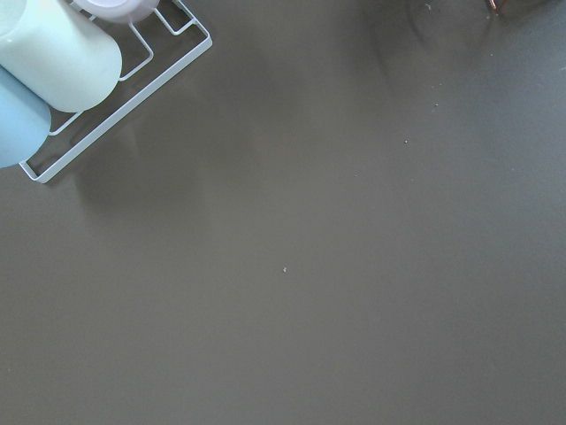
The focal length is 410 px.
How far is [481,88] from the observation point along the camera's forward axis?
0.405m

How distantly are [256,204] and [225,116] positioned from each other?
0.317 feet

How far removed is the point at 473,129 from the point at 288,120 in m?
0.180

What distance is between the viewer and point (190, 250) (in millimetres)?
397

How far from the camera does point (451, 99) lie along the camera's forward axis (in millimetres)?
405

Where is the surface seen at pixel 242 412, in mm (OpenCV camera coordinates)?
(-37, 179, 372)

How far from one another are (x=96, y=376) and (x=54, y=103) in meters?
0.247

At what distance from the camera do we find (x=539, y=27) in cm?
41.3

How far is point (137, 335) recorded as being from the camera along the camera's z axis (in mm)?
387

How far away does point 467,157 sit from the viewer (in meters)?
0.395

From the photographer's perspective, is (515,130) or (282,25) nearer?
(515,130)

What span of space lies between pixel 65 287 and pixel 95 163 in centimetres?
12.5

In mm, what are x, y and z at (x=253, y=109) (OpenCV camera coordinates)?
(-30, -106, 415)

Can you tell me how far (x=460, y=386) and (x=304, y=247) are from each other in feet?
0.608

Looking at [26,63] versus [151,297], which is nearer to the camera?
[26,63]

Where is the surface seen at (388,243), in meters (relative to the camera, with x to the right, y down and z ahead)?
(0.099, 0.028, 0.386)

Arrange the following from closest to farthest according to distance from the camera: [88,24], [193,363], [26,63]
[26,63] → [88,24] → [193,363]

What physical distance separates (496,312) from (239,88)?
32.6 cm

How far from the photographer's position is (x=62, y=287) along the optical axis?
397 millimetres

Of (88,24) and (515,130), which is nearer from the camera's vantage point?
(88,24)

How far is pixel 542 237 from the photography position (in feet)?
1.245

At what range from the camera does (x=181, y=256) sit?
0.396 meters

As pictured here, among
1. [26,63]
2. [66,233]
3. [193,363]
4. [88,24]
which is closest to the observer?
[26,63]
